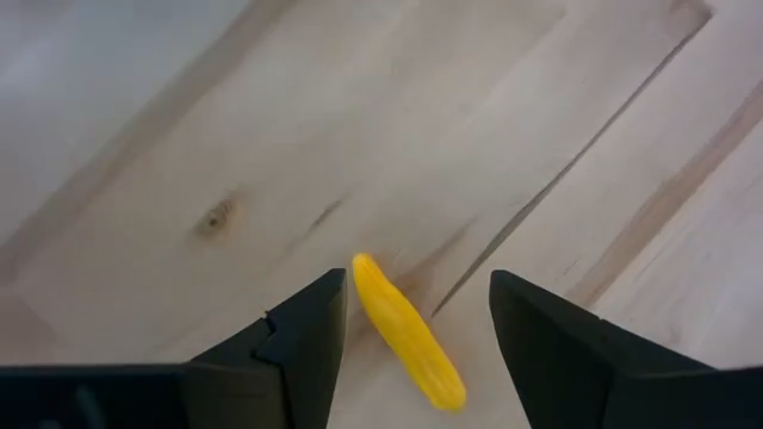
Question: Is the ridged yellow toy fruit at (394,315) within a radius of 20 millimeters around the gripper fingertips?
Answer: no

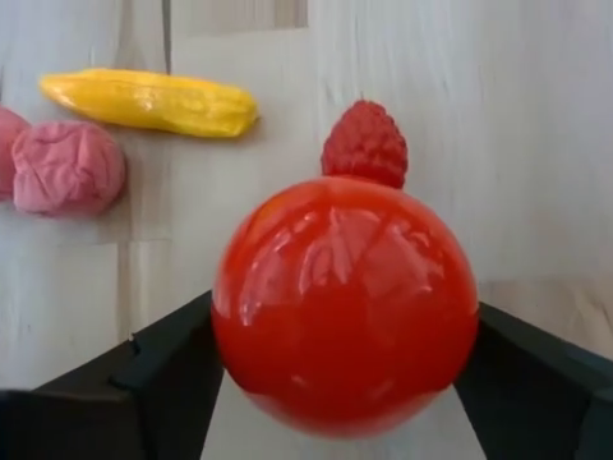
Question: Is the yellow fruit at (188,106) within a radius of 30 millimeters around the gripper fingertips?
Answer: no

